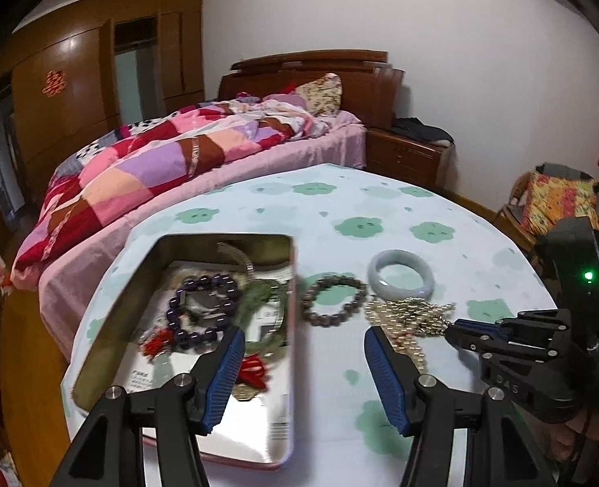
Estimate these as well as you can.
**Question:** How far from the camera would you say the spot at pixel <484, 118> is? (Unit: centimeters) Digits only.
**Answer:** 121.0

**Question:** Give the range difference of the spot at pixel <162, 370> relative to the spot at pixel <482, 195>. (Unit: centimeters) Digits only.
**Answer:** -132.5

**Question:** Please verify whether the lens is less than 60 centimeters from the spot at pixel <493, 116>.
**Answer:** No

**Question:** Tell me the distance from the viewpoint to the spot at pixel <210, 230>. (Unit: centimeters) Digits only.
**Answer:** 31.9

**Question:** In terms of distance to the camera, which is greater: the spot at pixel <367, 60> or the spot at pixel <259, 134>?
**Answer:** spot at pixel <367, 60>

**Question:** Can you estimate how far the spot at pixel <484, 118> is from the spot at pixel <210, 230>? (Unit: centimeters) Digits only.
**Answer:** 185.3

